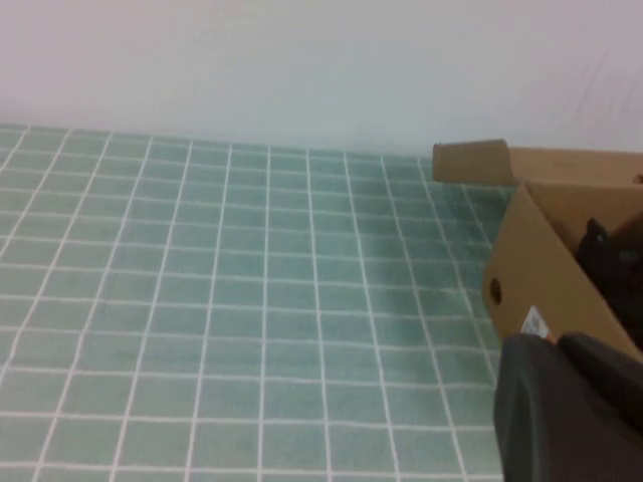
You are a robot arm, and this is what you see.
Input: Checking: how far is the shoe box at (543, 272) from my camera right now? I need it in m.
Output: approx. 0.443 meters
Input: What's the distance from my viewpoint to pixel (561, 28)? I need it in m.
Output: approx. 0.670 meters
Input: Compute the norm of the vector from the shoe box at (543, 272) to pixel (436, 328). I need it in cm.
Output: approx. 12.0 centimeters
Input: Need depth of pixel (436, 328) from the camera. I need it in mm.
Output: approx. 533 millimeters
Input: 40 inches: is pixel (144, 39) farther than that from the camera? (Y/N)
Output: N
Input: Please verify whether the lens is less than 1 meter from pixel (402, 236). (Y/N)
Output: Y
